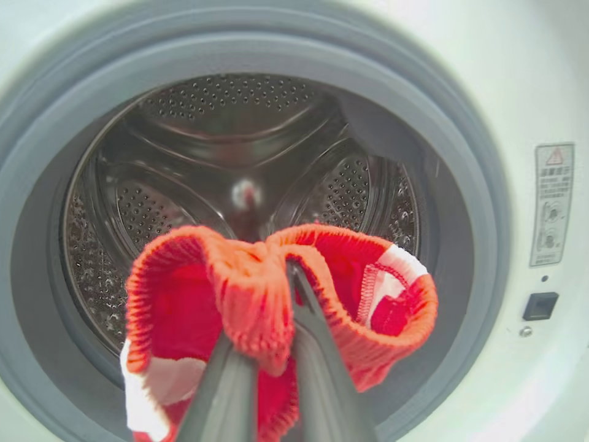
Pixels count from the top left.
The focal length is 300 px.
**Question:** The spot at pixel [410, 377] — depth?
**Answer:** That's 22.1 cm.

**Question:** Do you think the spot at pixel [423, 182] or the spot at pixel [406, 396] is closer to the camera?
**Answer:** The closer one is the spot at pixel [423, 182].

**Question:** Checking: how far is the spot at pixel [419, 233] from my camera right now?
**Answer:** Roughly 20.7 cm from the viewpoint.

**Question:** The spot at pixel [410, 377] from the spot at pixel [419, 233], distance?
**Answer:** They're about 10.8 cm apart.

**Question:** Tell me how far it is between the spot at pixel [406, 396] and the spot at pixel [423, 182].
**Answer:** I'd say 16.0 cm.

